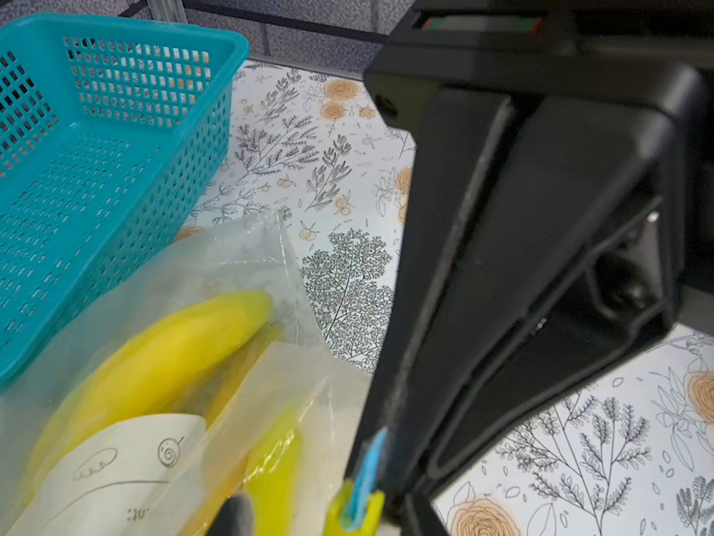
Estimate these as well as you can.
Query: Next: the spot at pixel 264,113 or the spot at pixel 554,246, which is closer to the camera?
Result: the spot at pixel 554,246
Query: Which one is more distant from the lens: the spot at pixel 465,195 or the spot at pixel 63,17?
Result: the spot at pixel 63,17
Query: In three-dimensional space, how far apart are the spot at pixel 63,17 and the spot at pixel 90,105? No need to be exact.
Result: 3 inches
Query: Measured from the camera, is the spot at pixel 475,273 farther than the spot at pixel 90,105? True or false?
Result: false
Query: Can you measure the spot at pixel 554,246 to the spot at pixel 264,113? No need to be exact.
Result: 19 inches
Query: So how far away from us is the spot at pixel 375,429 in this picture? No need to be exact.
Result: 4 inches
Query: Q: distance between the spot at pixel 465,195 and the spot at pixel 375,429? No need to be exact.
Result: 2 inches
